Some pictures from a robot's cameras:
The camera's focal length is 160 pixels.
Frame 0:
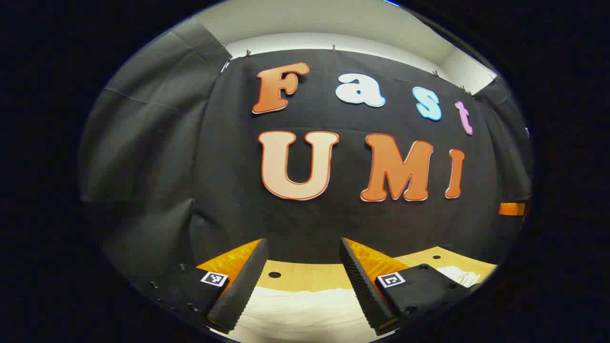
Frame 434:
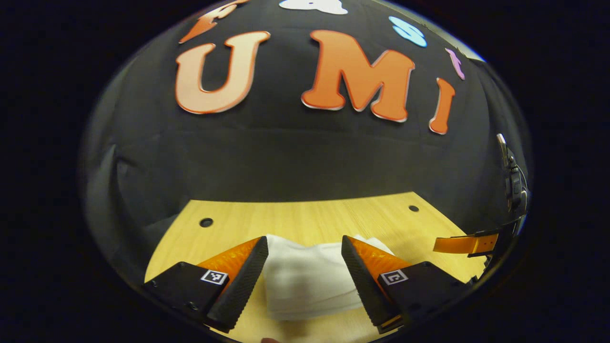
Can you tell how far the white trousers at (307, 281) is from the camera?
Approx. 226 millimeters.

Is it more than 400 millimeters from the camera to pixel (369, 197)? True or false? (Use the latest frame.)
True.

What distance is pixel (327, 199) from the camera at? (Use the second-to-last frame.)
Approx. 621 millimeters.

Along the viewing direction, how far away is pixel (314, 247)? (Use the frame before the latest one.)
Approx. 638 millimeters.

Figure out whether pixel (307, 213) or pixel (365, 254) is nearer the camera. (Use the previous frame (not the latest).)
Pixel (365, 254).

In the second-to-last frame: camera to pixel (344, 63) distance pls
Approx. 628 millimeters.

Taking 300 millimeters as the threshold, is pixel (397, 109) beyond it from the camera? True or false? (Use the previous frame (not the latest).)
True.

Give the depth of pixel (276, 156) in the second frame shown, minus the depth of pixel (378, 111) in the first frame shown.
-201 millimeters.

